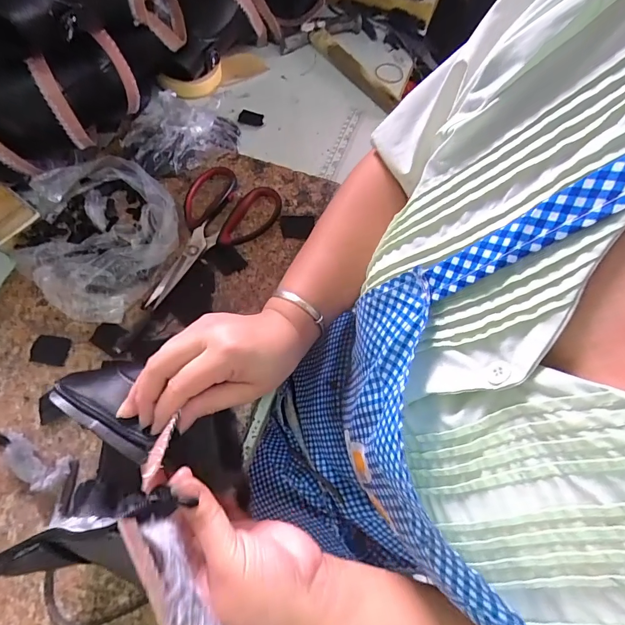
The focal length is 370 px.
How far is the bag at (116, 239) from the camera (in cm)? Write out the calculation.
Endpoints: (100, 157), (99, 323)
Real size ≈ 17.7 cm
Size in the image = sqrt((100 - 99)^2 + (323 - 157)^2) = 166 px
Distance = focal length * real size / size in the image = 370 * 17.7 / 166 = 39.5 cm
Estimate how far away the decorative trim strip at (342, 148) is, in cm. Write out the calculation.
Endpoints: (356, 109), (325, 178)
Real size ≈ 10.5 cm
Size in the image = sqrt((356 - 325)^2 + (178 - 109)^2) = 76 px
Distance = focal length * real size / size in the image = 370 * 10.5 / 76 = 51.1 cm
